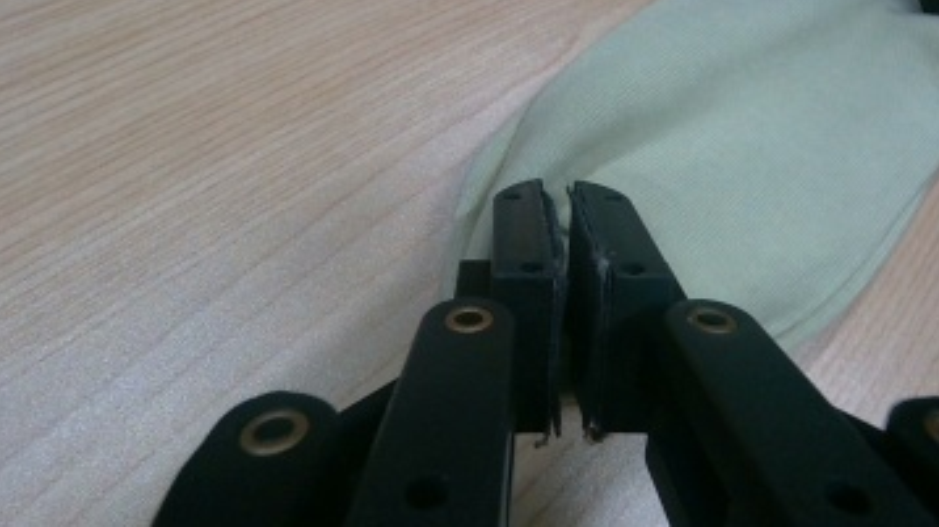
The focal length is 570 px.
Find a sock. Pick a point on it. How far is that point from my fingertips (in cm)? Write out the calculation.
Where the fingertips would meet: pixel (552, 250), depth: about 11.4 cm
Sock: pixel (761, 135), depth: about 12.1 cm
Forward = object depth - fingertip depth = 12.1 - 11.4 = 0.7 cm
Right of the fingertips: about 4.5 cm
Down from the fingertips: about -2.4 cm
Straight-line distance = sqrt(forward^2 + right^2 + down^2) = sqrt(0.7^2 + 4.5^2 + (-2.4)^2) = 5.1 cm
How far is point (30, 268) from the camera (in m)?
0.104
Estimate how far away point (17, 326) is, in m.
0.099
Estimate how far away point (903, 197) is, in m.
0.121
